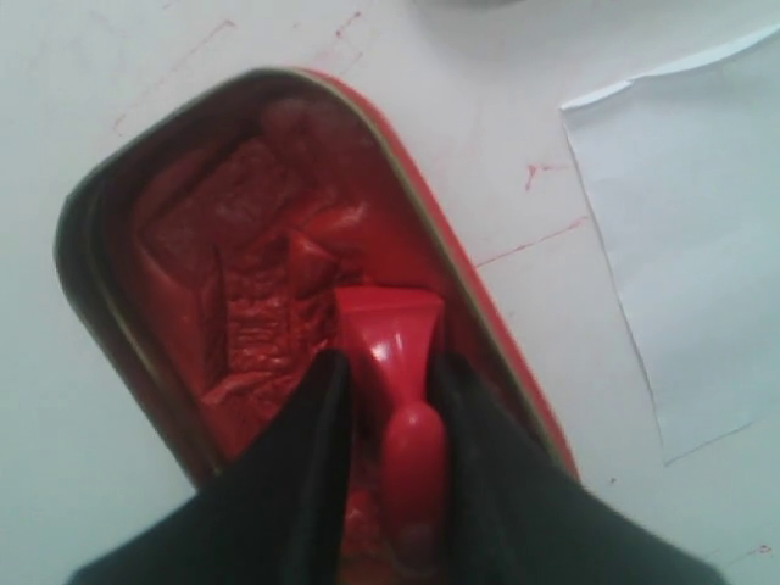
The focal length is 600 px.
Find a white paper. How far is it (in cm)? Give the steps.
Pixel: (683, 233)
Edges: (668, 64), (770, 403)
Size in the image = √((770 - 668)² + (403 - 64)²) = 354 px
Actual size ≈ 11.2 cm
Distance = focal length · actual size / size in the image = 600 · 11.2 / 354 = 19.0 cm
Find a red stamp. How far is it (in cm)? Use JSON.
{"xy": [384, 322], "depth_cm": 11.2}
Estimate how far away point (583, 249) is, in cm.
18.1
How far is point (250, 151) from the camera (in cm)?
14.4
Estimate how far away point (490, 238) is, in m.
0.18
